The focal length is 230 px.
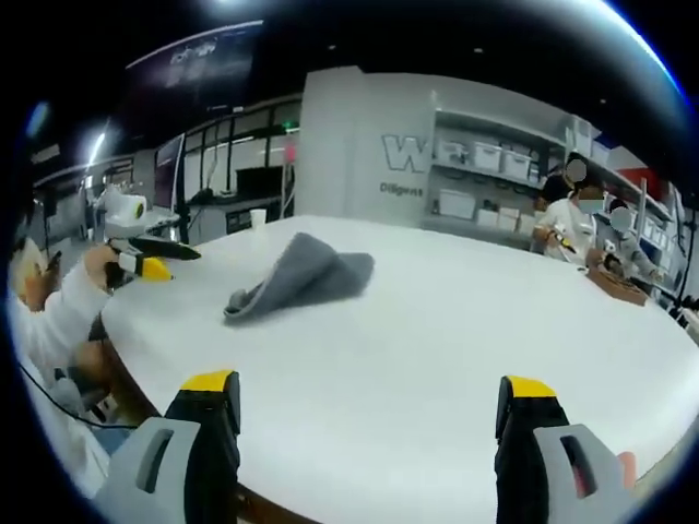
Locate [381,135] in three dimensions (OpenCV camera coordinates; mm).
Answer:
(245, -1681, 2492)

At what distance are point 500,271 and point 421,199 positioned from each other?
7.179 feet

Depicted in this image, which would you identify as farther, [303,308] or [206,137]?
[206,137]

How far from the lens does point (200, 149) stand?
138.16 inches

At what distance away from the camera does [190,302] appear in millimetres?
351

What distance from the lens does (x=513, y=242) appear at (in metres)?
2.338

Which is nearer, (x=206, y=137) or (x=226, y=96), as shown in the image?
(x=226, y=96)

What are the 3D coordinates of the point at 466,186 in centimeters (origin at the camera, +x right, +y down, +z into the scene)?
(126.3, -103.3, 243.8)

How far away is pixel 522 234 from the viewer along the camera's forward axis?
209.7 cm

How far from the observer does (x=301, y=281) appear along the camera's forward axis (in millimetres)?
384

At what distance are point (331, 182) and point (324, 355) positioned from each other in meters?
2.749

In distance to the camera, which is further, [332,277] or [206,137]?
[206,137]

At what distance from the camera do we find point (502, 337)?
0.336 meters

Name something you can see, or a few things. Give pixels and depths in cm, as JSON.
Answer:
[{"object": "towel", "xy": [306, 273], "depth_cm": 38.9}]

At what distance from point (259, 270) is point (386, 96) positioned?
2876 mm

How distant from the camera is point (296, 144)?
2574mm

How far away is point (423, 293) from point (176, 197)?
2.795 feet

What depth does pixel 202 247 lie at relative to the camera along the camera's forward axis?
656 millimetres
